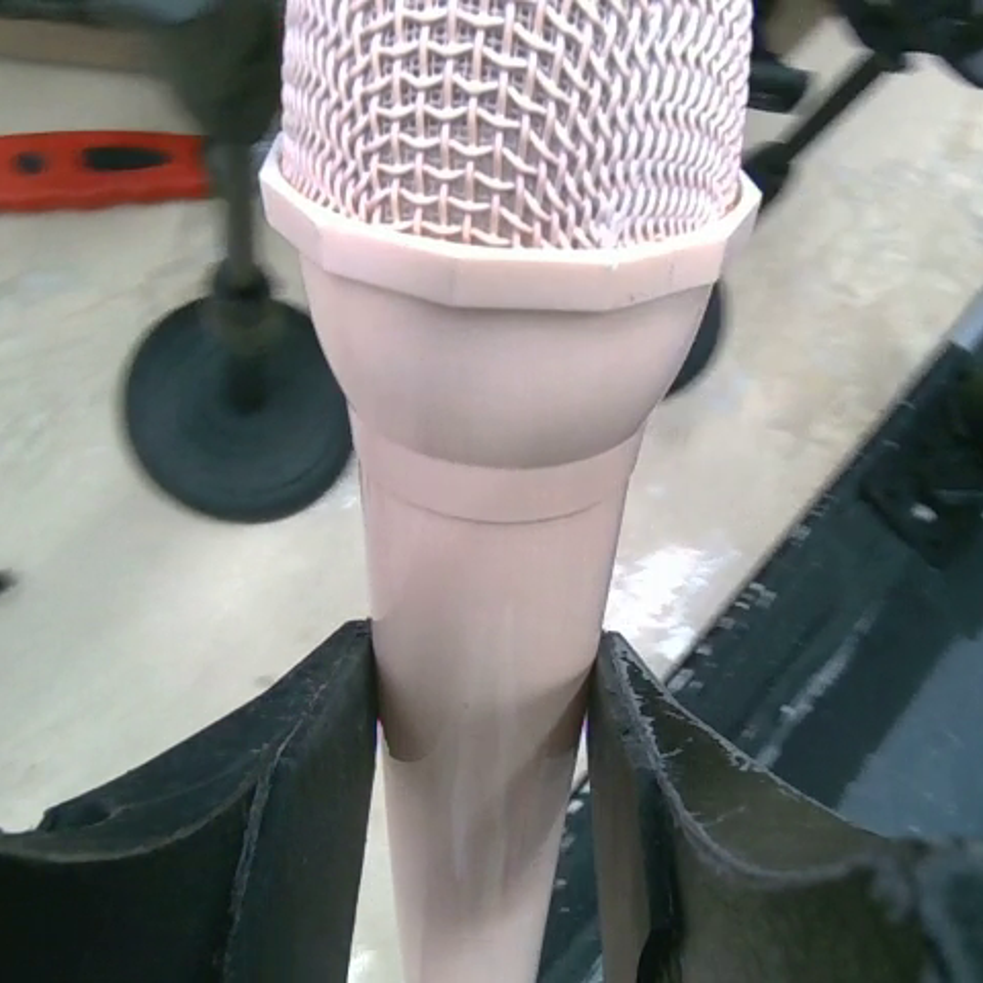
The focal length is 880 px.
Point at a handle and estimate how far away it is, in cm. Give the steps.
Position in the image: (101, 168)
Opposite edges: (83, 131), (86, 208)
Span in the image = sqrt((86 - 83)**2 + (208 - 131)**2) = 77 px
True span ~ 3.6 cm
Distance from the camera = focal length * true span / span in the image = 880 * 3.6 / 77 = 41.1 cm
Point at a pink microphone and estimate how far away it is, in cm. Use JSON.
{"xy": [510, 199], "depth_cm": 7.1}
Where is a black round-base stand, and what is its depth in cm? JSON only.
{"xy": [240, 429], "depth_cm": 40.1}
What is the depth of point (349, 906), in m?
0.11
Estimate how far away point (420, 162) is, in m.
0.07
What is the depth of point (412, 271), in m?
0.07
